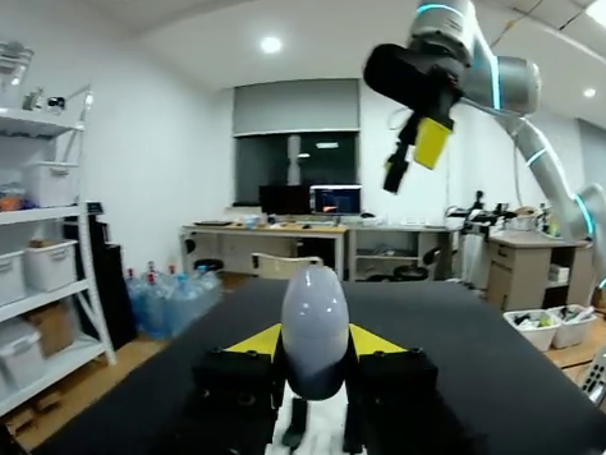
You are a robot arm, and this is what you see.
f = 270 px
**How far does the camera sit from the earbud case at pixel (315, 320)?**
9.2 cm.

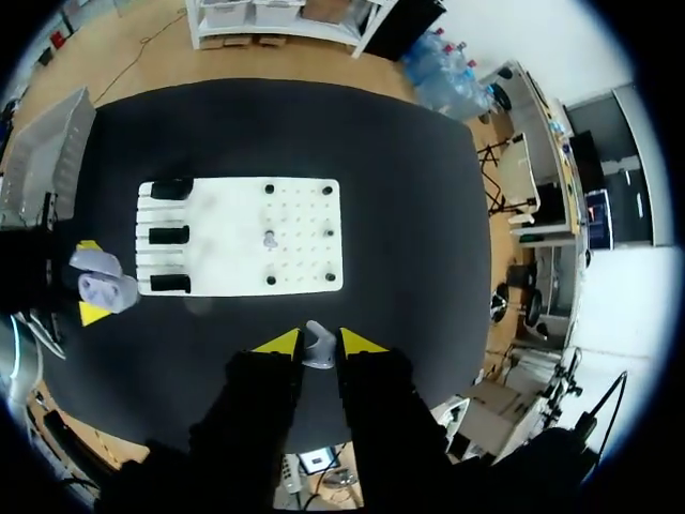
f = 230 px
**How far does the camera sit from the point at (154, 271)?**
24.0 cm.

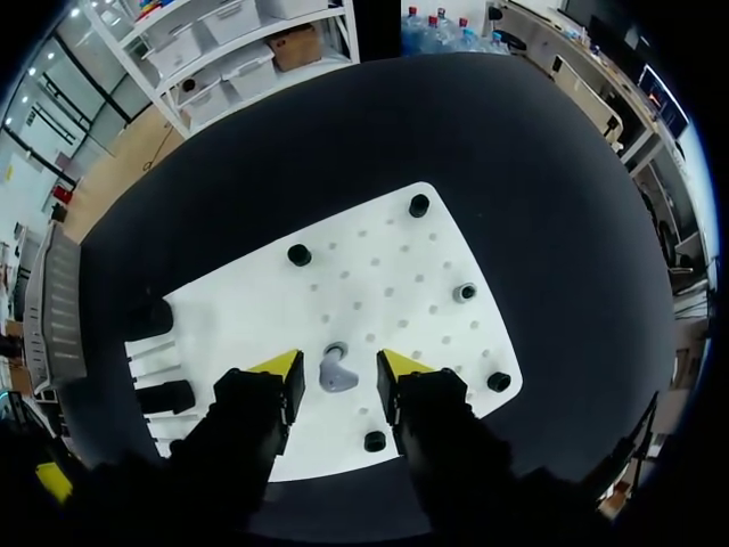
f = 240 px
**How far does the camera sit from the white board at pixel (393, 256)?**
14.3 cm.

